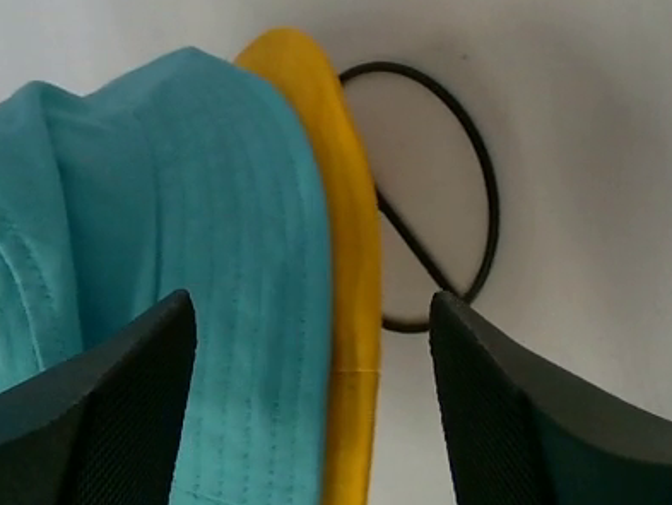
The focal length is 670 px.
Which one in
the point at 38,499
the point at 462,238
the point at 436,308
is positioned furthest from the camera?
the point at 462,238

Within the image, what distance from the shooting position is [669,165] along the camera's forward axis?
246mm

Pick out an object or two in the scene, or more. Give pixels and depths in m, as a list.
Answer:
- yellow brim (349, 303): 0.189 m
- teal hat (72, 286): 0.169 m

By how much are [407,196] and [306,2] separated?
0.125m

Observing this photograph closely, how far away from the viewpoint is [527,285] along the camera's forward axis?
303mm

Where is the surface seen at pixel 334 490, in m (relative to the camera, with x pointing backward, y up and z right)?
(-0.189, -0.066, -0.001)

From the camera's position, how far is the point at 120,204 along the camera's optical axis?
7.34 inches

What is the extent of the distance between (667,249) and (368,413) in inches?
5.56

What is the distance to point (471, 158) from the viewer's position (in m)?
0.310

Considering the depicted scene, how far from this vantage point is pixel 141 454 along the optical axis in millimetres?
104

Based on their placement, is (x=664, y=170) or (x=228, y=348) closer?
(x=228, y=348)

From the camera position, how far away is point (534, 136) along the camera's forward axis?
28.4 cm

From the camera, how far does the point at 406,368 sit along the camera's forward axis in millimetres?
374

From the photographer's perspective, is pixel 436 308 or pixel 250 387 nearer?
pixel 436 308

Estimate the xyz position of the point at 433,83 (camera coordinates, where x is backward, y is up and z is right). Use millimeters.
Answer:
(-315, 80, 46)

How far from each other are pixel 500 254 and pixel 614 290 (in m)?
0.055

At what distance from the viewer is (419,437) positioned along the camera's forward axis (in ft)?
1.239

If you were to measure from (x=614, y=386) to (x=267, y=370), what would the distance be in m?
0.169
